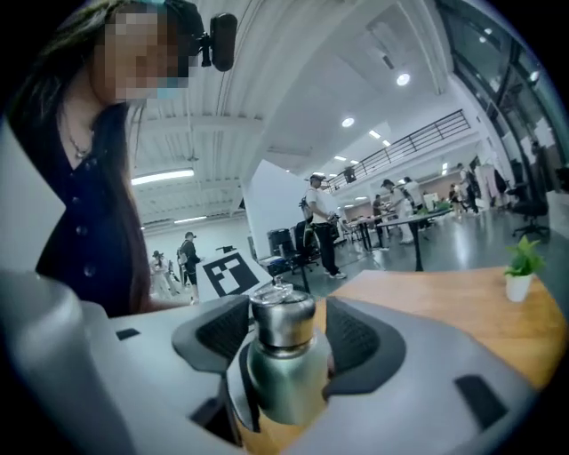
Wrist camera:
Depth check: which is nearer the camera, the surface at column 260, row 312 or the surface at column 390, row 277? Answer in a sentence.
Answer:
Checking the surface at column 260, row 312 against the surface at column 390, row 277, the one with less depth is the surface at column 260, row 312.
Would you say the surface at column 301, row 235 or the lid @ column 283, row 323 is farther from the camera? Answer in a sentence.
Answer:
Out of the surface at column 301, row 235 and the lid @ column 283, row 323, the one further from the camera is the surface at column 301, row 235.
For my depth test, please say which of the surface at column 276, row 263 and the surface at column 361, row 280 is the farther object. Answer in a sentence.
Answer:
Measured from the camera, the farther of the surface at column 276, row 263 and the surface at column 361, row 280 is the surface at column 276, row 263.
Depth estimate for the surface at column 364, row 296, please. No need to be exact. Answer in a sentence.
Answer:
The surface at column 364, row 296 sits 571 millimeters from the camera.
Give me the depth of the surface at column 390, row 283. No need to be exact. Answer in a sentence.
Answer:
The surface at column 390, row 283 has a depth from the camera of 580 millimeters.
